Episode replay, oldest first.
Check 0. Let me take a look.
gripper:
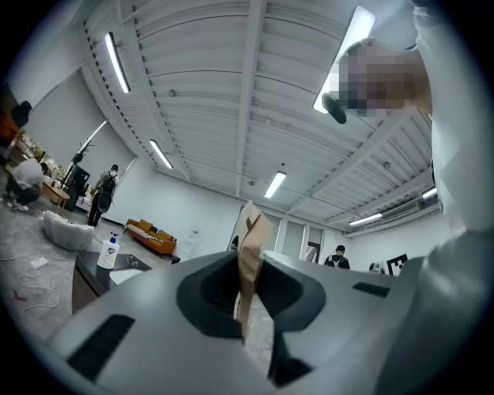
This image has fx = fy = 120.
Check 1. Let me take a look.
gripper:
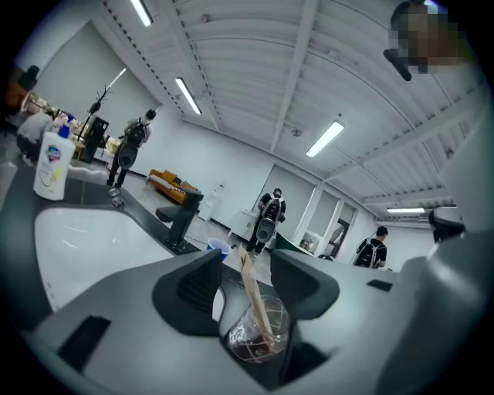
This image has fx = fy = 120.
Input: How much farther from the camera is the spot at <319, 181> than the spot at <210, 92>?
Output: 1.33 m.
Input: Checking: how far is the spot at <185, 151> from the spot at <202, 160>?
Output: 0.74 m.
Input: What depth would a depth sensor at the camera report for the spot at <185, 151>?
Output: 3.58 m.
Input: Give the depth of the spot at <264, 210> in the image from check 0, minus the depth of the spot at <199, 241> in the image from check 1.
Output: 2.33 m.
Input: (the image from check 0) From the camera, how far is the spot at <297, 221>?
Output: 4.21 m.
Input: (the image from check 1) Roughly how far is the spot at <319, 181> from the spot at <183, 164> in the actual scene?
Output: 4.53 m.
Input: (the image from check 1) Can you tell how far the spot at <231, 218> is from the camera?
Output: 3.38 m.
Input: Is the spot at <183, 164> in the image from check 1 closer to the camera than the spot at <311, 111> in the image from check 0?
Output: Nope.
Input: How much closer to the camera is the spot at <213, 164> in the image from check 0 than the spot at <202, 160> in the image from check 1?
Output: 0.51 m.
